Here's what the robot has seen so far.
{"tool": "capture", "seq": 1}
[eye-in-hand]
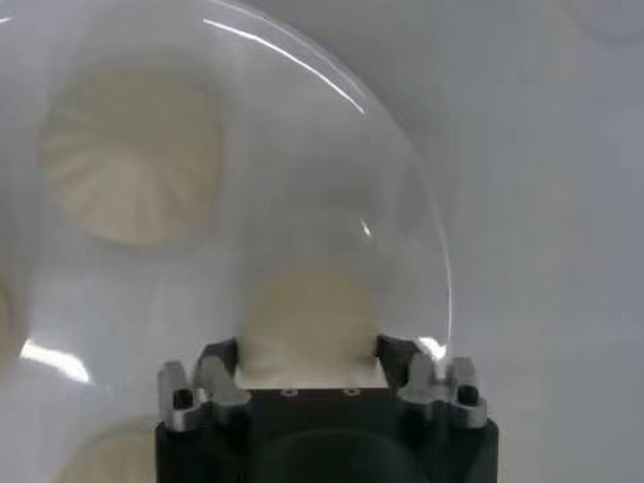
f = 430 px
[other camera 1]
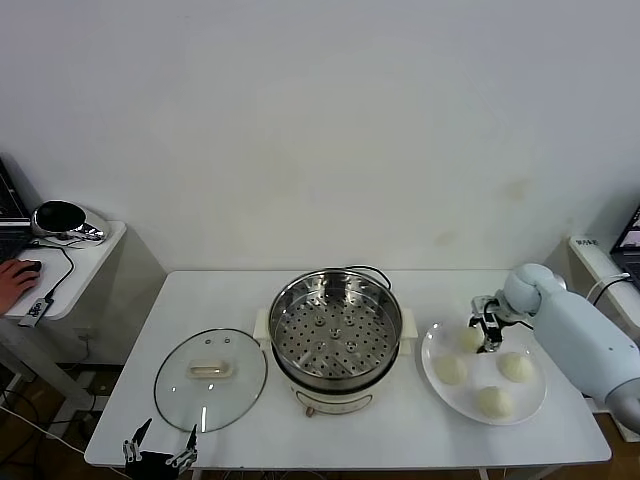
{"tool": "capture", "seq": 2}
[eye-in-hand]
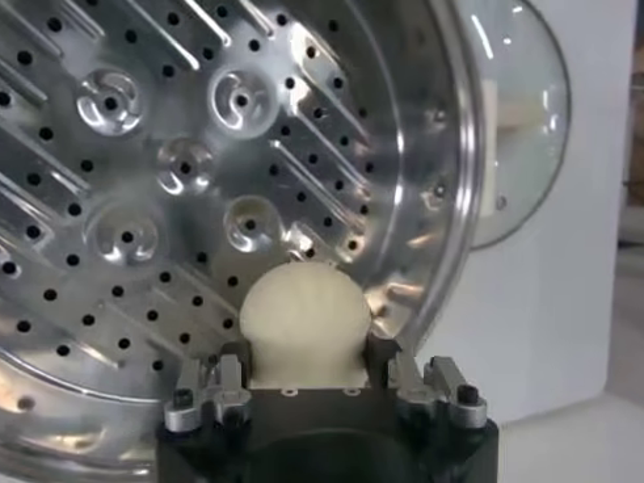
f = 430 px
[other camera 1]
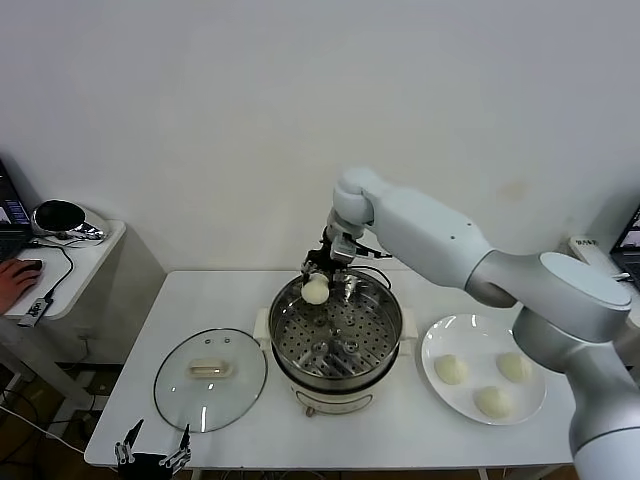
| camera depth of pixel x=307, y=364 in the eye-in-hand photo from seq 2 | 21.4 centimetres. |
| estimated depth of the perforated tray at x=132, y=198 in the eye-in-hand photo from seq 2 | 23.6 centimetres. |
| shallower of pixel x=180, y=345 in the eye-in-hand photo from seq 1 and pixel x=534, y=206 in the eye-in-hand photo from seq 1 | Pixel x=180, y=345 in the eye-in-hand photo from seq 1. |
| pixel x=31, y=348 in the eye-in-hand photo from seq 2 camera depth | 22.6 centimetres. |
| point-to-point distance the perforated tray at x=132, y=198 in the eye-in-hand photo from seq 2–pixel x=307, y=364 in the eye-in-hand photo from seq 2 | 13.3 centimetres. |
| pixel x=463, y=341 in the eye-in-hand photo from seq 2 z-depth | 53.0 centimetres. |
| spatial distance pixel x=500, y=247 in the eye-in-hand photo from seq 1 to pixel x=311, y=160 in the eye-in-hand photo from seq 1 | 13.4 centimetres. |
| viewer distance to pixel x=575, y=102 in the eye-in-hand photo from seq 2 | 53.6 centimetres. |
